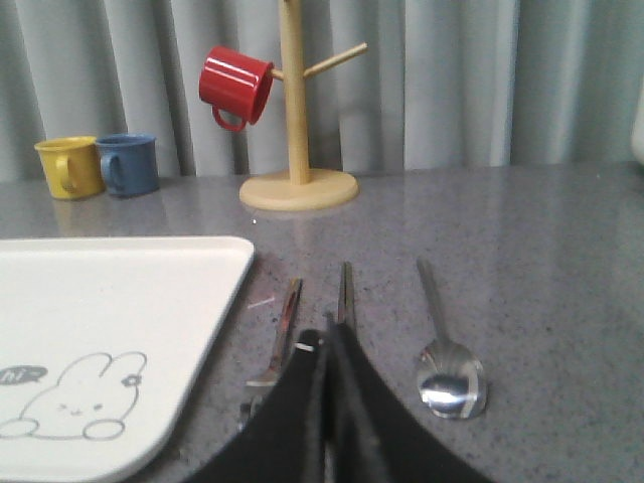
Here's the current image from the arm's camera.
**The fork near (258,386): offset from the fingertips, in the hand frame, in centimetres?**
You'd move 3.7 cm left, 10.2 cm down and 12.3 cm forward.

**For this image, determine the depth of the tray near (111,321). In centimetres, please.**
The camera is 34.6 cm from the tray near (111,321).

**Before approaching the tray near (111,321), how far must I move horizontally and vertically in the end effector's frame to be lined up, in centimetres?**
In gripper coordinates, pointing the fingers straight at the tray near (111,321) calls for a shift of 14.9 cm left and 11.0 cm down.

